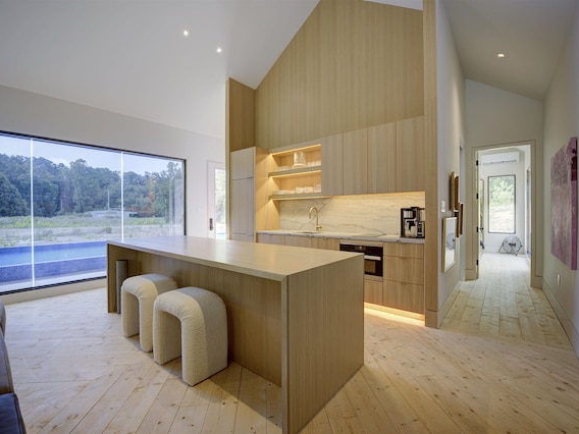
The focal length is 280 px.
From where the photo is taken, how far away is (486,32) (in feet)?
10.4

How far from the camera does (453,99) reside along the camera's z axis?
12.1 ft

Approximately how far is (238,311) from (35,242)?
12.2 feet

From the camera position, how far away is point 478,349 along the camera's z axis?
2314 millimetres

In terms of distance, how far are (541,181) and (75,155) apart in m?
7.21

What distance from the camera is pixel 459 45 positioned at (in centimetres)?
384

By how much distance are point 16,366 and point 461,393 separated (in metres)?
3.18

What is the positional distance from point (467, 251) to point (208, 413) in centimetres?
492

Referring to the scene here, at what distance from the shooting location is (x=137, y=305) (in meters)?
2.69

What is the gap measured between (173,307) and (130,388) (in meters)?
0.58

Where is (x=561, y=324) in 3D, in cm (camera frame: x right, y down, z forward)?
(280, 111, 278)

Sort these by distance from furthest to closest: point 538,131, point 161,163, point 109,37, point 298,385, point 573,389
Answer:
1. point 161,163
2. point 538,131
3. point 109,37
4. point 573,389
5. point 298,385

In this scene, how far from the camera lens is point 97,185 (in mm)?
4664

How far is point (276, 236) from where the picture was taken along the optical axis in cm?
420

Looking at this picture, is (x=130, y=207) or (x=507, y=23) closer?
(x=507, y=23)

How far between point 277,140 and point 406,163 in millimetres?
2441

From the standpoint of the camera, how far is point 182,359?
1.88 m

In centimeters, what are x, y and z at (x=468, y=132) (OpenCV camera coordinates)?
(320, -150, 487)

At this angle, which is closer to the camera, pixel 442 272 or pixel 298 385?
pixel 298 385

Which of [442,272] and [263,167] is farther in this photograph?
[263,167]

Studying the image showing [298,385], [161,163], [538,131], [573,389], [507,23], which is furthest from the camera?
[161,163]

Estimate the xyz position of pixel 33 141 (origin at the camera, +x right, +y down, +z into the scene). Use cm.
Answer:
(-353, -105, 395)

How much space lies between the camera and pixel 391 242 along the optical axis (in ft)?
10.0
